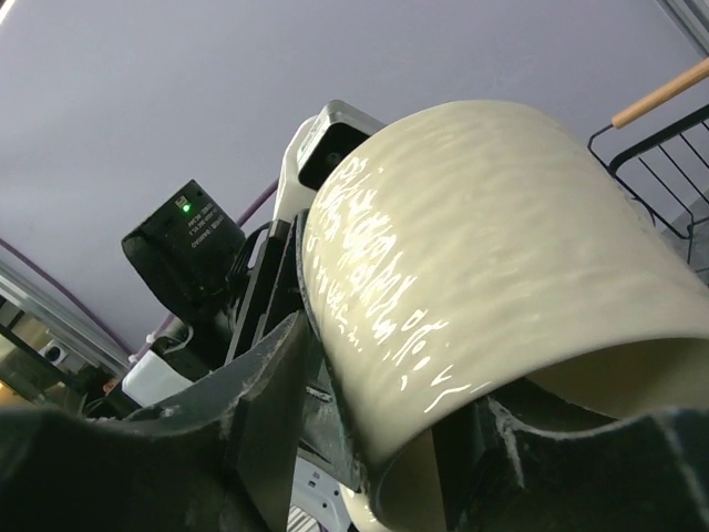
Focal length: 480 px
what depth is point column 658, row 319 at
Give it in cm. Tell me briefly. 8.2 cm, roughly.
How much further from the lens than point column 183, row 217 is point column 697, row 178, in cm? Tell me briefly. Estimated 43.2 cm.
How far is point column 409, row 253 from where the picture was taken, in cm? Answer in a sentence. I'd estimate 10.4 cm.
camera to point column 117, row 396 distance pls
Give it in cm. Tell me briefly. About 51.8 cm from the camera.
